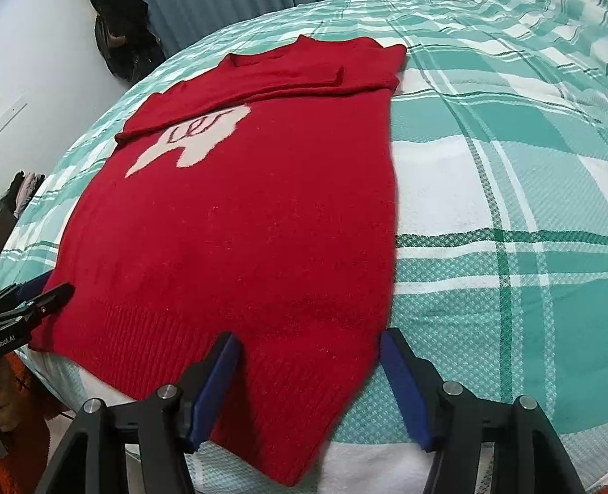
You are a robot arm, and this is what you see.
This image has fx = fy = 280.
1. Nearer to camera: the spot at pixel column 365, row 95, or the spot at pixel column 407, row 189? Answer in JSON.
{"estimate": "spot at pixel column 407, row 189"}
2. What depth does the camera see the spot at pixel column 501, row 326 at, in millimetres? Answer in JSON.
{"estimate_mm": 82}
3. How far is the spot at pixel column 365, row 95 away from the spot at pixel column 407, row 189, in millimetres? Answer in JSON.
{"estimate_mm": 125}
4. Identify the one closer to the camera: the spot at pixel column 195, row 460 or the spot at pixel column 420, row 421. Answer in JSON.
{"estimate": "spot at pixel column 420, row 421"}
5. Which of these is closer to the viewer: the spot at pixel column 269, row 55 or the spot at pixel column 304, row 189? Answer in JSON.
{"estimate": "spot at pixel column 304, row 189"}
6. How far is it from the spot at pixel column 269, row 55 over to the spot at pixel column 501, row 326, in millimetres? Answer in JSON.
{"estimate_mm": 467}
